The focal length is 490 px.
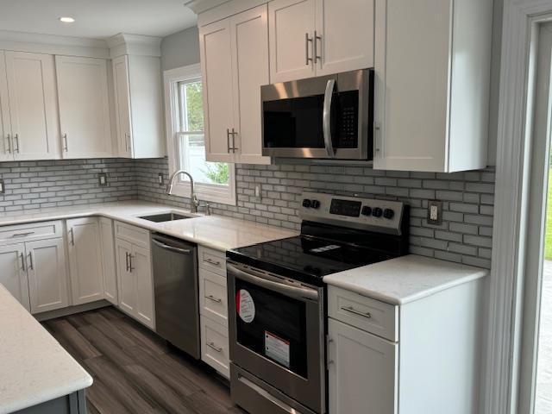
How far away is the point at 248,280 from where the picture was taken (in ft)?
8.38

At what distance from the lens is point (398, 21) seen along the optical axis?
2084 mm

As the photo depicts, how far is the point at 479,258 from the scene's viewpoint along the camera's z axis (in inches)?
87.4

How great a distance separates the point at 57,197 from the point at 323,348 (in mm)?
3565

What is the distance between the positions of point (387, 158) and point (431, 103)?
0.31 metres

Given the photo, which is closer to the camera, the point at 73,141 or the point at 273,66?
the point at 273,66

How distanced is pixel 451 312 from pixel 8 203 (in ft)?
13.2

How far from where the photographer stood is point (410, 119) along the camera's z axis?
2.10 metres

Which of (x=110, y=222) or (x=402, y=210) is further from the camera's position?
(x=110, y=222)

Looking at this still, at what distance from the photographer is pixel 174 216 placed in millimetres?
4340

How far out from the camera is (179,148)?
454cm

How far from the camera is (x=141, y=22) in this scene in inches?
154

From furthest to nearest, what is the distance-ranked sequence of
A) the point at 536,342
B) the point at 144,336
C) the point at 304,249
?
the point at 144,336, the point at 304,249, the point at 536,342

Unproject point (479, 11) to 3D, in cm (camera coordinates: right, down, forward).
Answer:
(84, -81, 203)

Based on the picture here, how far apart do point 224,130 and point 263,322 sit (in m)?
1.37

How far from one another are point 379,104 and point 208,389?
2.01 m

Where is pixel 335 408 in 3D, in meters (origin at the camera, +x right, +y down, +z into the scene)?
(0.26, 0.90, 2.19)

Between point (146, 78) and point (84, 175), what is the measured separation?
47.5 inches

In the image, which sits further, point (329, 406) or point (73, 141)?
point (73, 141)

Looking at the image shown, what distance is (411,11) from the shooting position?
203 cm

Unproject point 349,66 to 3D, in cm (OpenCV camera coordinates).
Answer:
(35, -66, 231)

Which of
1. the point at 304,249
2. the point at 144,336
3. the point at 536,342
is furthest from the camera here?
the point at 144,336

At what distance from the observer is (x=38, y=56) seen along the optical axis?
4297 millimetres
